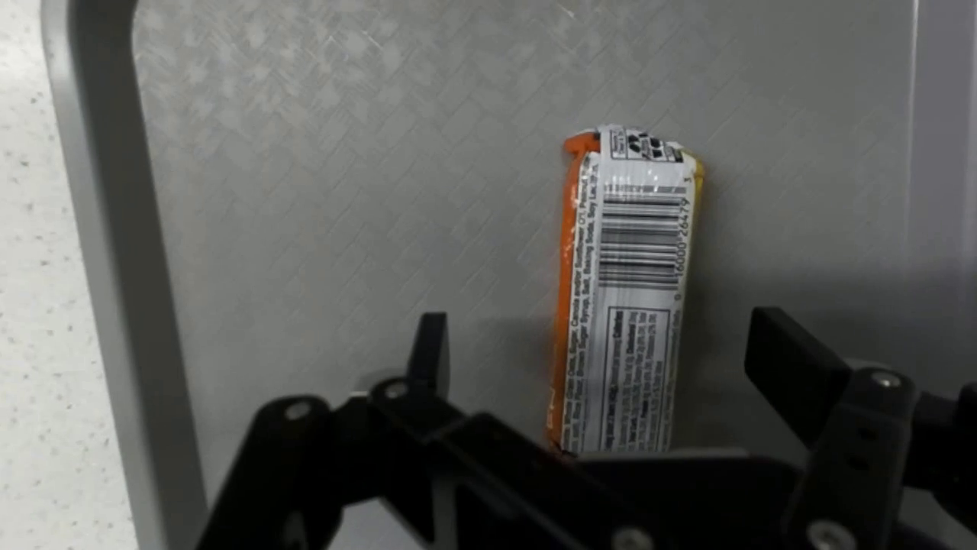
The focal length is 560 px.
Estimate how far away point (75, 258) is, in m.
0.21
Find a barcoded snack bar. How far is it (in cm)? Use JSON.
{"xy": [632, 188], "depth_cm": 17.0}
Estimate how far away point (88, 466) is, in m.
0.23
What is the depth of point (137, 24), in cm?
19.6
